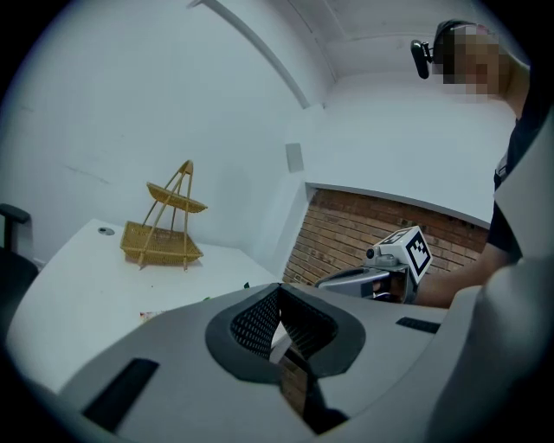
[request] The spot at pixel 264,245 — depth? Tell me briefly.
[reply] Estimated at 100.9 centimetres.
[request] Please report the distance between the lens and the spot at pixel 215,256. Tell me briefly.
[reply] It's about 58.0 centimetres away.
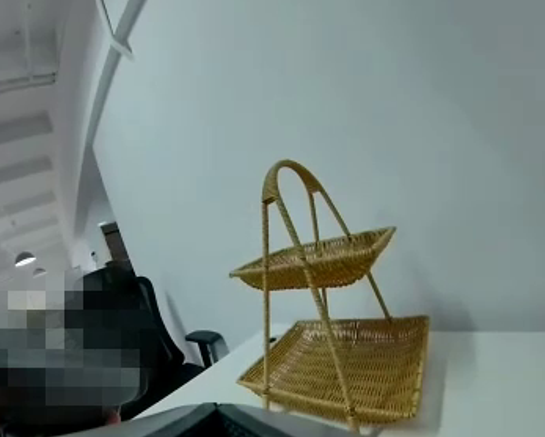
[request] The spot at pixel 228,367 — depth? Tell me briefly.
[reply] Estimated at 45.1 centimetres.
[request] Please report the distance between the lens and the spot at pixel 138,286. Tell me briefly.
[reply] It's about 109.8 centimetres away.
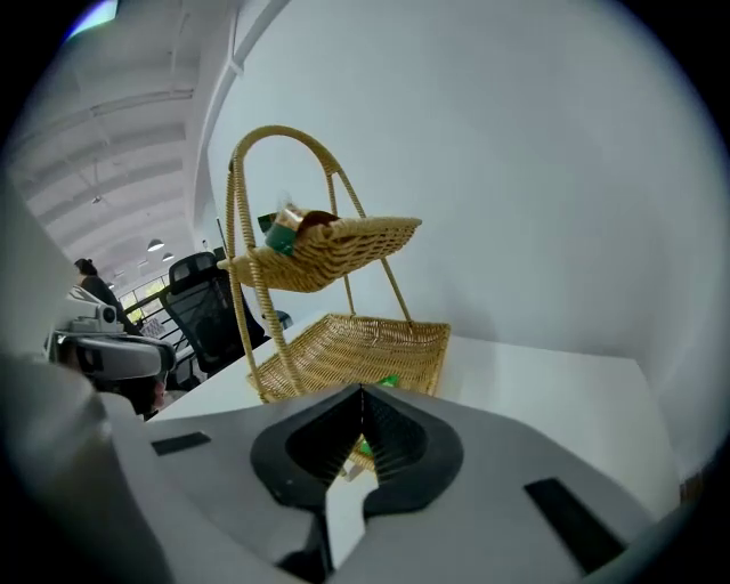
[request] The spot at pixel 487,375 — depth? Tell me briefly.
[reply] Estimated at 21.2 centimetres.
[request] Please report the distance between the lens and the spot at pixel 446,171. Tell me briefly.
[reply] It's about 24.6 centimetres away.
